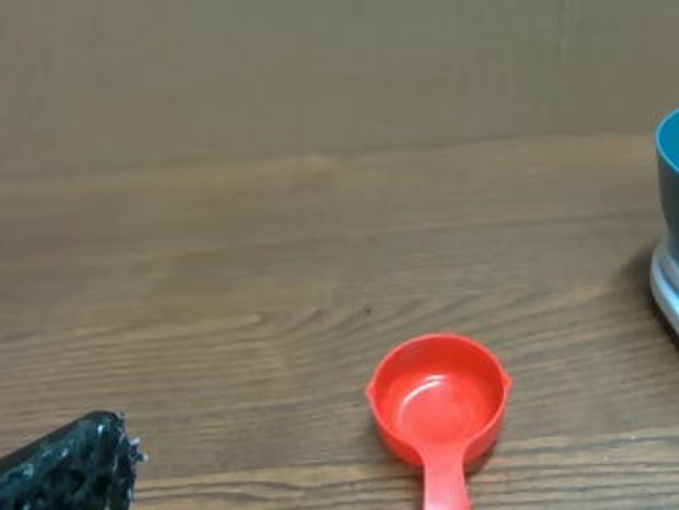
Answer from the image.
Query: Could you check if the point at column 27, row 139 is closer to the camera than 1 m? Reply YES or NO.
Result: YES
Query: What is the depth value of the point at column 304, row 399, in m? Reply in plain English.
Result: The camera sees the point at column 304, row 399 at a depth of 0.342 m.
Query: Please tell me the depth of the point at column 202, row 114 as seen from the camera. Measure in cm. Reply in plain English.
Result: The point at column 202, row 114 appears at a camera distance of 60.7 cm.
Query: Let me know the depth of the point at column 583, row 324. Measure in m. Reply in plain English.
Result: Seen from the camera, the point at column 583, row 324 lies at a depth of 0.357 m.
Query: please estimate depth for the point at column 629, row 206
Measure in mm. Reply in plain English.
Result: The distance from the camera to the point at column 629, row 206 is 459 mm.
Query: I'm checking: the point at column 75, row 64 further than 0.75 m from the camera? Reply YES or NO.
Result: NO
